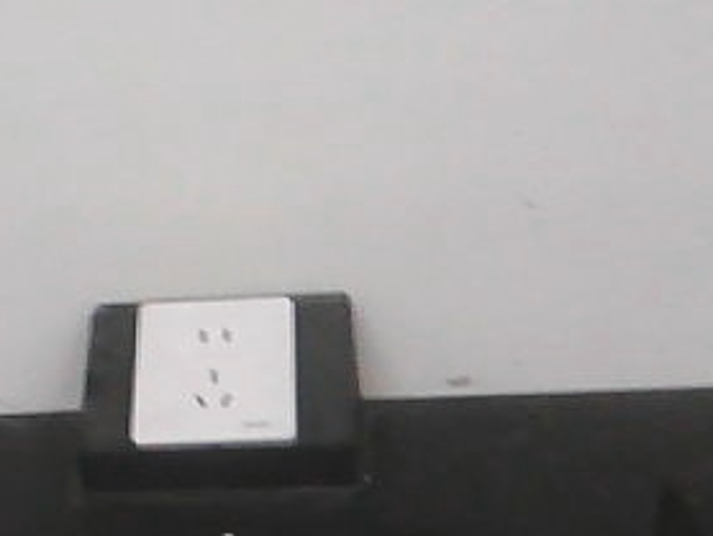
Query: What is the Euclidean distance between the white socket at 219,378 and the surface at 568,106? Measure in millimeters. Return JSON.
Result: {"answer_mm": 235}
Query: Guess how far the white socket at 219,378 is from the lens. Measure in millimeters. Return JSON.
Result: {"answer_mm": 679}
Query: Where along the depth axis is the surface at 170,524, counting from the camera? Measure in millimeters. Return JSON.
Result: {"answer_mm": 635}
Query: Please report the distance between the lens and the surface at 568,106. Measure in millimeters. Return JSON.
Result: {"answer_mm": 681}
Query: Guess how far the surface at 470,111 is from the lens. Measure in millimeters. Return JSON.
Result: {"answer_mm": 682}
